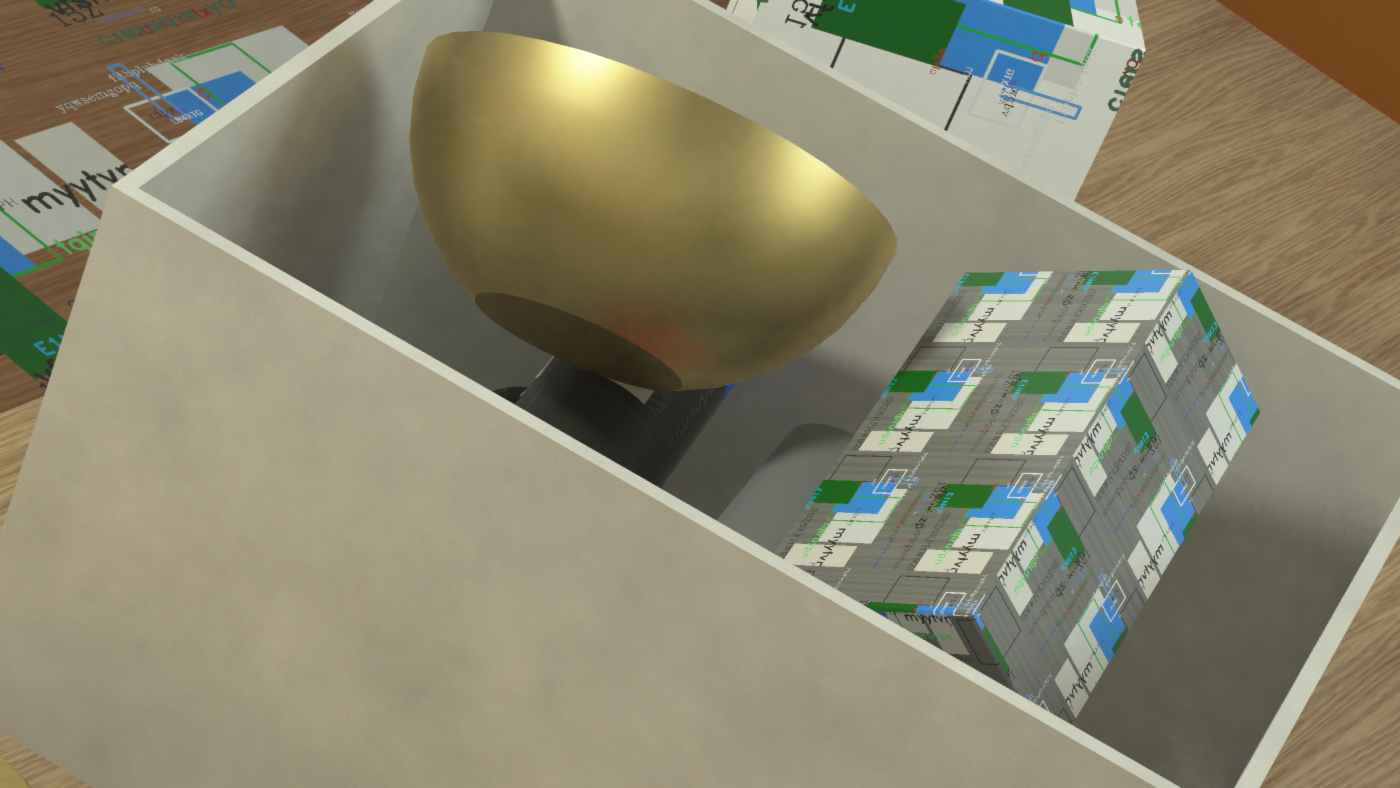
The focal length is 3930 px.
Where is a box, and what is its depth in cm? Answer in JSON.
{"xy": [1033, 472], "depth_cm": 127.1}
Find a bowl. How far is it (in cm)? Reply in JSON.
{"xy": [632, 216], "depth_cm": 128.9}
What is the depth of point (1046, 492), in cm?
125.9
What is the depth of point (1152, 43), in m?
2.08
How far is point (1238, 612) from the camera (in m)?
1.48
